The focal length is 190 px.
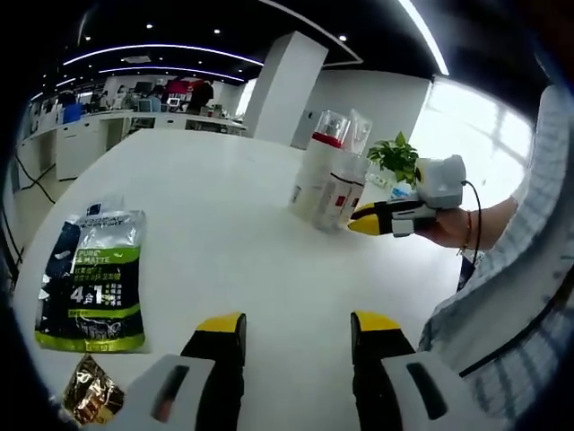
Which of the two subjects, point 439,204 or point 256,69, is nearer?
point 439,204

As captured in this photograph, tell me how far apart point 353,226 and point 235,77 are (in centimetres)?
610.0

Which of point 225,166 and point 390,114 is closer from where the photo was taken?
point 225,166

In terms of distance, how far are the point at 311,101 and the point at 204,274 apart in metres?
3.824

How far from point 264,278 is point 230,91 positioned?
6.146m

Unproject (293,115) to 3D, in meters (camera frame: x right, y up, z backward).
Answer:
(-0.022, 1.665, -2.480)

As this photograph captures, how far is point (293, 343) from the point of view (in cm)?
11.2

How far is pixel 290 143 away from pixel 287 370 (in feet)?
9.791

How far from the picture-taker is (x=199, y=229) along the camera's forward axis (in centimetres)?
18.0

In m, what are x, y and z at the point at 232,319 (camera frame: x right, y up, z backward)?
(-0.034, -0.050, -0.090)

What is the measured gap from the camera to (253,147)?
708 mm

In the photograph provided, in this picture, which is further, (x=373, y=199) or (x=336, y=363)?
(x=373, y=199)

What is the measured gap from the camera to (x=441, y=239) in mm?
231

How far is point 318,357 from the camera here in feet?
0.349

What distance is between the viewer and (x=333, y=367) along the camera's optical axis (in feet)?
0.333

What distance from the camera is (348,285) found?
0.184 meters

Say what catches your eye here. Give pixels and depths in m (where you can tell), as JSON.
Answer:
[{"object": "white bench", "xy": [224, 215], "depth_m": 0.219}, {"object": "white tube", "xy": [359, 135], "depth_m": 0.264}, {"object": "green plant", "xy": [395, 157], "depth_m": 0.953}, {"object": "clear cap", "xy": [328, 130]}, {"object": "small golden foil packet", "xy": [92, 388]}]

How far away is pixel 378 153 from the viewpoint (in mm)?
1041
